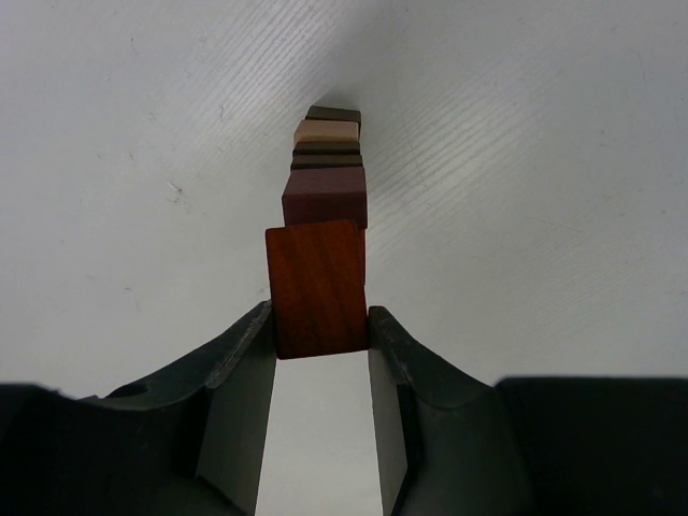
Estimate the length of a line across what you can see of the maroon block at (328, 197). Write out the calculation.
Physical span: about 2.9 cm
Edges: (282, 197), (366, 197)
Span in the image = 366 - 282 = 84 px
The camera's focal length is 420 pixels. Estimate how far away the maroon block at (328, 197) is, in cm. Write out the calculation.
Depth = focal length * physical span / span in the image = 420 * 2.9 / 84 = 14.5 cm
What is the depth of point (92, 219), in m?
0.285
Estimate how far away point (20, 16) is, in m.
0.224
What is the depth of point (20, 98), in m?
0.245
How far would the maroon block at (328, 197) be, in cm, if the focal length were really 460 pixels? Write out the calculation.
Depth = focal length * physical span / span in the image = 460 * 2.9 / 84 = 15.9 cm
